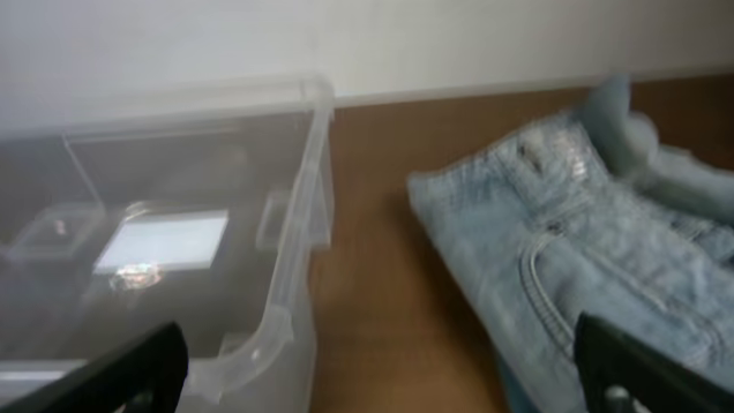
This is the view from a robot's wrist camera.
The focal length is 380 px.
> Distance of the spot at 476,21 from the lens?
51.6 centimeters
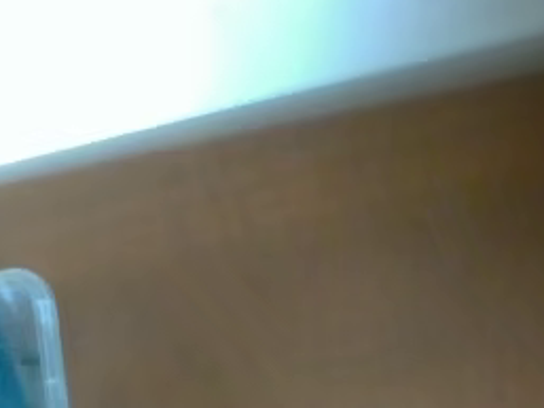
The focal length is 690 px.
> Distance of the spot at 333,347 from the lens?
57.3 centimeters
